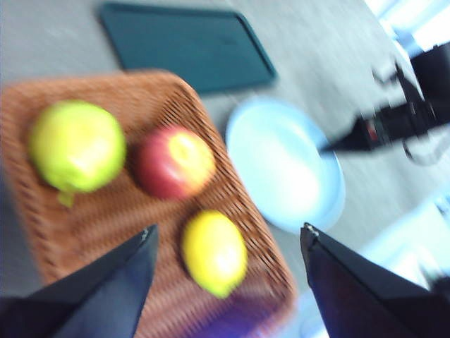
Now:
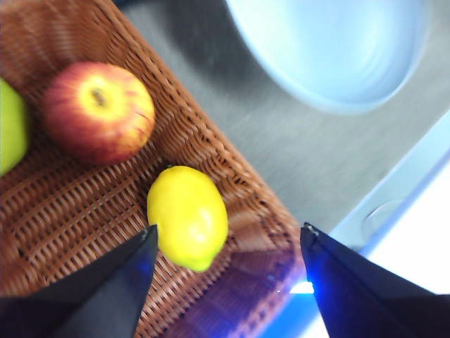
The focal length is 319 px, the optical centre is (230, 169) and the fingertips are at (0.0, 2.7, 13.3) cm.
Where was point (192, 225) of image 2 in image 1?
[220, 256]
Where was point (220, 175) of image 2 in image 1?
[243, 228]
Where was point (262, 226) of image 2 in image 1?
[266, 275]
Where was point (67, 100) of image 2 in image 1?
[161, 144]
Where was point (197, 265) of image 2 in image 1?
[218, 291]
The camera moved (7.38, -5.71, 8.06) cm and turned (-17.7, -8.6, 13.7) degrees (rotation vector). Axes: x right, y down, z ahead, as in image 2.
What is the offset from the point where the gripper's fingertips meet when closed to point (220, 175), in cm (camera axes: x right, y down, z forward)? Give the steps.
Match in image 1: (243, 228)
Lens distortion: small
Without the rotation = (243, 228) rotated by (17.7, 8.6, -13.7) degrees = (293, 119)
Parallax in x = 293 − 220 = 73 px
Pixels from centre = 293 − 230 = 63 px
Depth = (focal length × move right − pixels from centre × move ahead) / parallax = (319 × 7.38 − 63 × 8.06) / 73 = (2354.22 − 507.78) / 73 = 1846.44 / 73 = 25.3 cm
Right of the camera = (x − centre x) × depth / focal length = (220 − 230) × 25.3 / 319 = -0.8 cm
Down from the camera = (y − centre y) × depth / focal length = (175 − 169) × 25.3 / 319 = 0.5 cm
Offset = (right, down, depth) − fingertips = (-0.8, 0.5, 25.3) − (0.0, 2.7, 13.3) = (-0.8, -2.2, 12.0) cm
Would closing now pinch that exact spot? no
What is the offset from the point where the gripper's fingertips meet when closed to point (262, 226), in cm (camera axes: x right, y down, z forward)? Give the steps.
Match in image 1: (266, 275)
Lens distortion: small
Without the rotation = (266, 275) rotated by (17.7, 8.6, -13.7) degrees = (325, 158)
Parallax in y = 158 − 226 = -68 px
Pixels from centre = 158 − 169 = -11 px
Depth = (focal length × move down − pixels from centre × move ahead) / parallax = (319 × (-5.71) − (-11) × 8.06) / (-68) = (-1821.49 − (-88.66)) / (-68) = -1732.83 / (-68) = 25.5 cm
Right of the camera = (x − centre x) × depth / focal length = (262 − 230) × 25.5 / 319 = 2.6 cm
Down from the camera = (y − centre y) × depth / focal length = (226 − 169) × 25.5 / 319 = 4.6 cm
Offset = (right, down, depth) − fingertips = (2.6, 4.6, 25.5) − (0.0, 2.7, 13.3) = (2.6, 1.9, 12.2) cm
Would closing now pinch that exact spot? no
